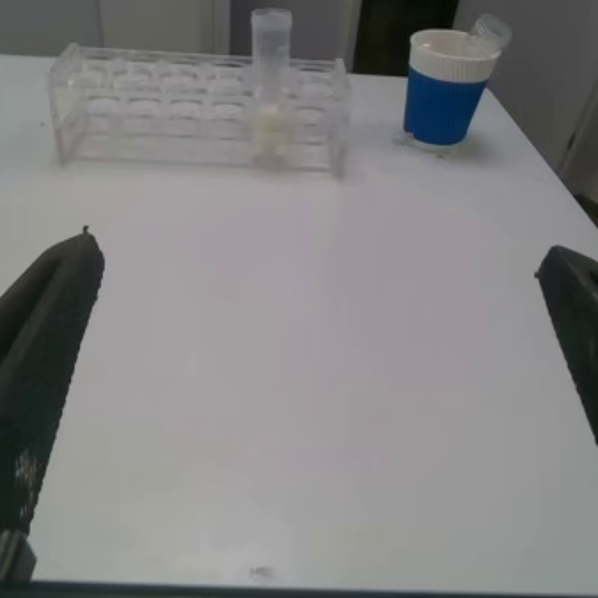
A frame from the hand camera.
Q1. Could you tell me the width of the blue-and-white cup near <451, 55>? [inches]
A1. Around 2.5 in across.

